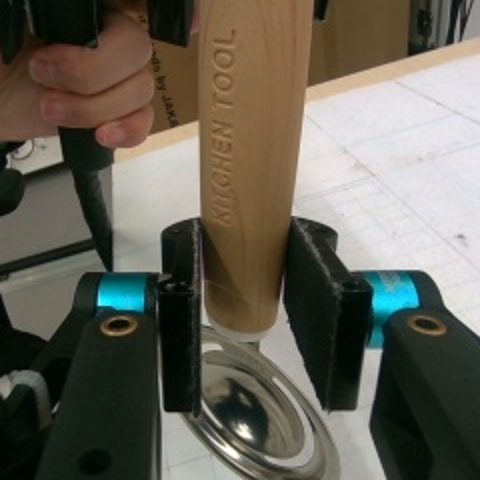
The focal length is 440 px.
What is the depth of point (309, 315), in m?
0.088
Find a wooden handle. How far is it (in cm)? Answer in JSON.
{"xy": [255, 31], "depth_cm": 7.7}
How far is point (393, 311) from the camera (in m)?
0.070
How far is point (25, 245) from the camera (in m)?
1.877
